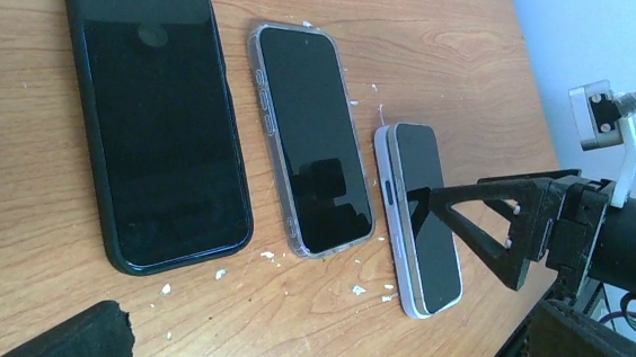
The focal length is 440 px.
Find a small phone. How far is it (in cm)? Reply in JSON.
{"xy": [407, 148], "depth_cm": 35.1}
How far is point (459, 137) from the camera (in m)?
0.457
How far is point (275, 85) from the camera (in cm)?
27.4
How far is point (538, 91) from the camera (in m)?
0.676
